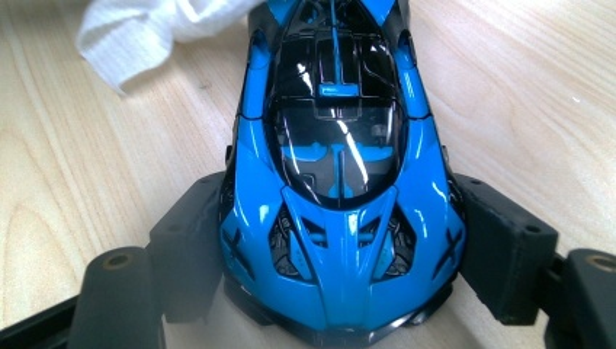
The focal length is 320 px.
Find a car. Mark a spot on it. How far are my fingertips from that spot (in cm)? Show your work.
Where the fingertips would meet: pixel (332, 192), depth: about 11.2 cm
Car: pixel (343, 229), depth: about 8.5 cm
Forward = object depth - fingertip depth = 8.5 - 11.2 = -2.7 cm
Right of the fingertips: about 0.1 cm
Down from the fingertips: about 0.8 cm
Distance = sqrt(forward^2 + right^2 + down^2) = sqrt((-2.7)^2 + 0.1^2 + 0.8^2) = 2.8 cm
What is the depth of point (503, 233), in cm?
6.6
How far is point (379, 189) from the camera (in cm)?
9.0
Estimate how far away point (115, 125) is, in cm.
13.0
